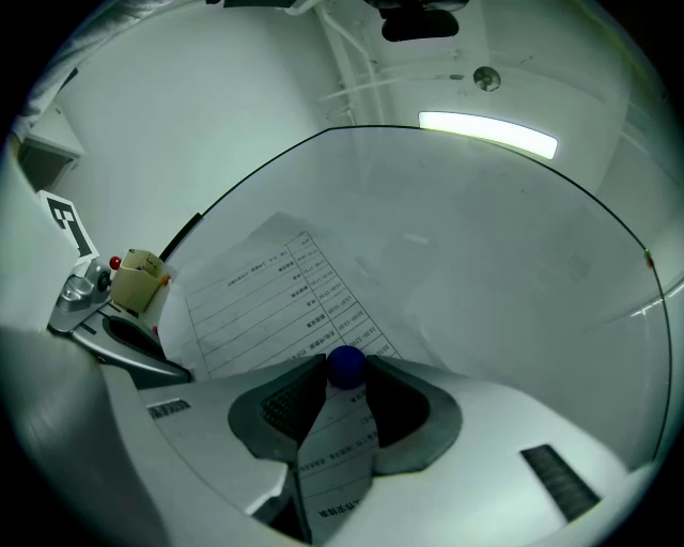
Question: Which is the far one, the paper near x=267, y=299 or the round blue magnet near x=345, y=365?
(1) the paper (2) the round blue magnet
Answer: (1) the paper

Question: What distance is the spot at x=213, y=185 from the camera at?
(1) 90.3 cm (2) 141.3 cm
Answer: (1) 90.3 cm

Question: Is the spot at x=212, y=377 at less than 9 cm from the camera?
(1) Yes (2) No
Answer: (2) No

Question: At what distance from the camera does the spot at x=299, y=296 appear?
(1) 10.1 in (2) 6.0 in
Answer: (2) 6.0 in

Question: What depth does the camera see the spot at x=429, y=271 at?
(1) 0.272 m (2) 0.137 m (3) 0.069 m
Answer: (2) 0.137 m

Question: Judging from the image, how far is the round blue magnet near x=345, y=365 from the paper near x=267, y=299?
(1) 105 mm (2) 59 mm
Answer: (1) 105 mm

